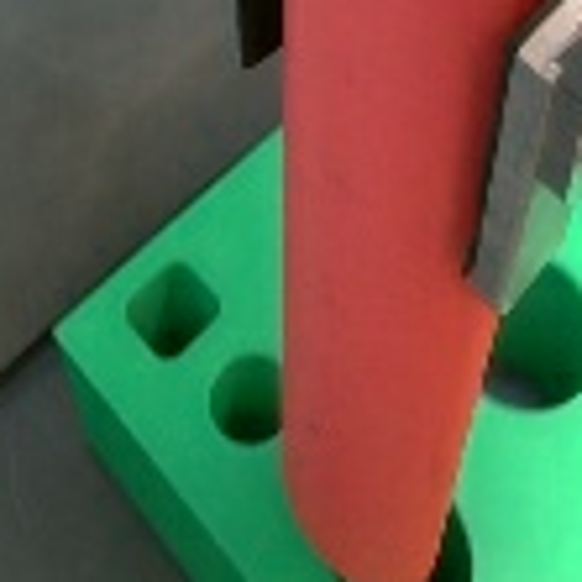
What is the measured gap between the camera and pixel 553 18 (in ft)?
0.368

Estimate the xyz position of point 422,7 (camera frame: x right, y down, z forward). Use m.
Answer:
(0.019, -0.030, 0.117)

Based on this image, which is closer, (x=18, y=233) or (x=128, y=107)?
(x=18, y=233)

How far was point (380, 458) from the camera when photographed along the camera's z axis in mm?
182

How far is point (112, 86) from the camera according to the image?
35.0cm

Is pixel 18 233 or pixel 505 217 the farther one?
pixel 18 233

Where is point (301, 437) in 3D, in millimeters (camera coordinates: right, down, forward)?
(3, 26, 195)

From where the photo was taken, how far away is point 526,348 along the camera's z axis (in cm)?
32.0

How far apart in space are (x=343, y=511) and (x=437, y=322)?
58 millimetres

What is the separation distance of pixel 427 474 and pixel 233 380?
0.337 feet

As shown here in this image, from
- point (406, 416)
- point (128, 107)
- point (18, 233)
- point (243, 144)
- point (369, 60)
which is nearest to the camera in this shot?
point (369, 60)

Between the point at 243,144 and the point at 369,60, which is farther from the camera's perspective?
the point at 243,144

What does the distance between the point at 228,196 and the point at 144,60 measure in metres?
0.080

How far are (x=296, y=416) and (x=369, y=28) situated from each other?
0.088 meters

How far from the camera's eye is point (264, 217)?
30.3 centimetres

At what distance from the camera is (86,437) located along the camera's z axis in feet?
1.044

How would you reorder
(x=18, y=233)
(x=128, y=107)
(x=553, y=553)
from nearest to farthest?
(x=553, y=553)
(x=18, y=233)
(x=128, y=107)

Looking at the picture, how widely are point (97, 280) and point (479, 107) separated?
0.248 m

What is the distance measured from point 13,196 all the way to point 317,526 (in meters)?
0.180

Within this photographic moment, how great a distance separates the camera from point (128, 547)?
29.5 cm

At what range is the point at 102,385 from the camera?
0.268 m

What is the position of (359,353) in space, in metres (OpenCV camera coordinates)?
(0.014, 0.009, 0.164)

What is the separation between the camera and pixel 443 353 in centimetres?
16.2
